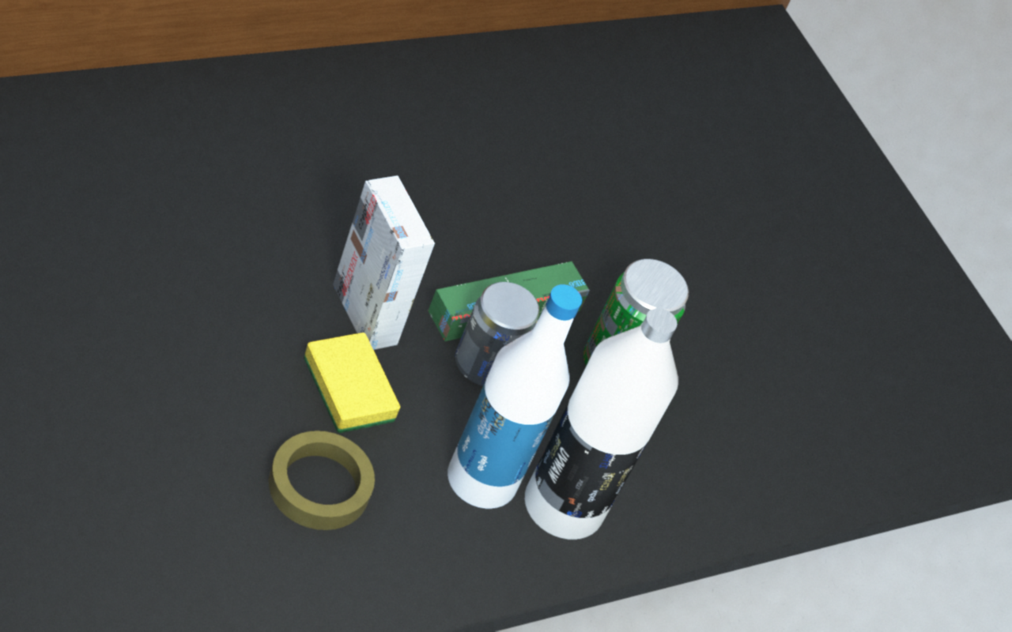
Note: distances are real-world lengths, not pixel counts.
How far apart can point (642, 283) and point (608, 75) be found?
50.8cm

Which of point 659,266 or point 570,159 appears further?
point 570,159

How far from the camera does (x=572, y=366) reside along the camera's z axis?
6.936 ft

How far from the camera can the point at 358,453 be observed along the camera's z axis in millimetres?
1929

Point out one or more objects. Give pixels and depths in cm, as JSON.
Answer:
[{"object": "bottle", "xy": [604, 428], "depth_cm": 182.3}]

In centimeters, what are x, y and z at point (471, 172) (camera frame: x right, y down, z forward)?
(-4.1, -17.2, 226.7)

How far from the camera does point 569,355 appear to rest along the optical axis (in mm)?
2124

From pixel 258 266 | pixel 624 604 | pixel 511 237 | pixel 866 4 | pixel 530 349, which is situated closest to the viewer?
pixel 530 349

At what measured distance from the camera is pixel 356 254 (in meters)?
2.024

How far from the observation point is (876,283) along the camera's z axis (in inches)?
92.03

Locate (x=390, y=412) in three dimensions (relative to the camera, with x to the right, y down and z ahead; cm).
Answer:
(-12.1, 10.1, 197.7)

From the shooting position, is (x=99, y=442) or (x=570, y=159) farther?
(x=570, y=159)

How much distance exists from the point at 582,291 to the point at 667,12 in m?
0.586

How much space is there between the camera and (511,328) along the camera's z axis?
78.12 inches

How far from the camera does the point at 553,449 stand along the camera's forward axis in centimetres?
190.0

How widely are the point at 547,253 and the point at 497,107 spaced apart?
0.239m

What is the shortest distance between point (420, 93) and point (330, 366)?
0.481m

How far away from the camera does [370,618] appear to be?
1.837m
